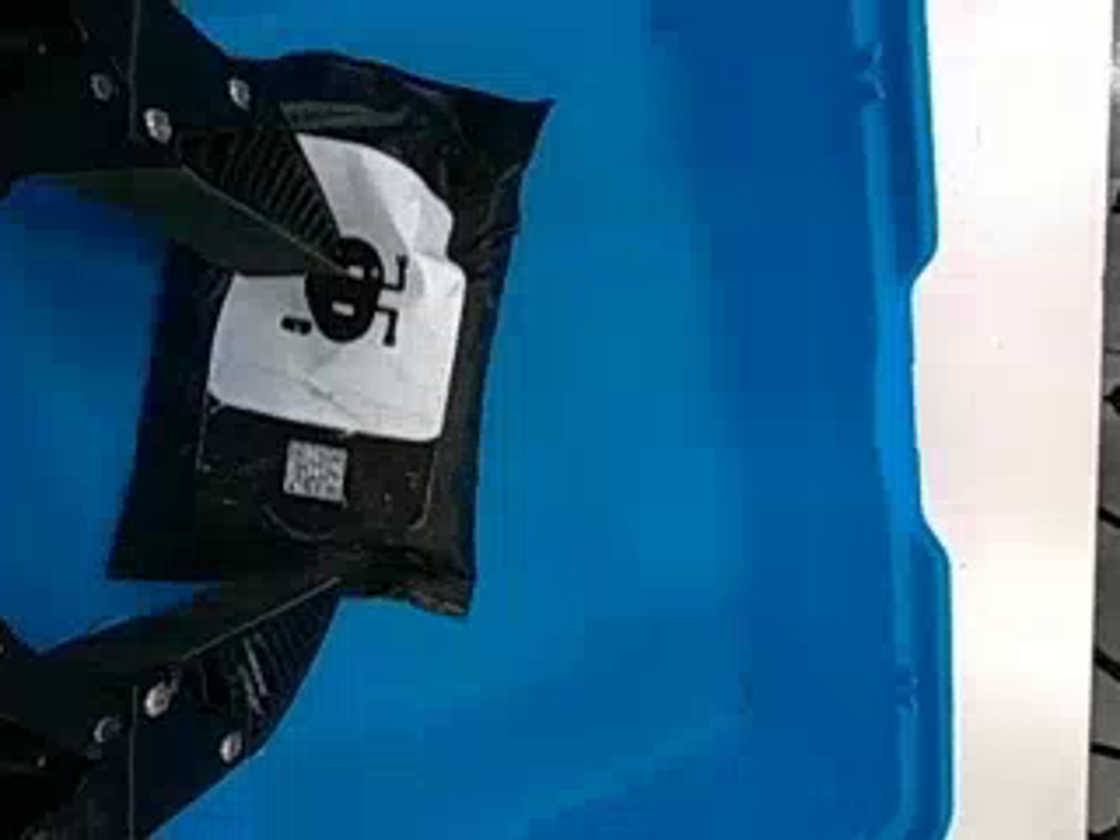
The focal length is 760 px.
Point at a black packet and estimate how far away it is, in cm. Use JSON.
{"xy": [295, 467], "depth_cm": 18.7}
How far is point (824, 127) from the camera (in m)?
0.198
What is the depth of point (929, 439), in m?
0.320
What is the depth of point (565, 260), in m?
0.230
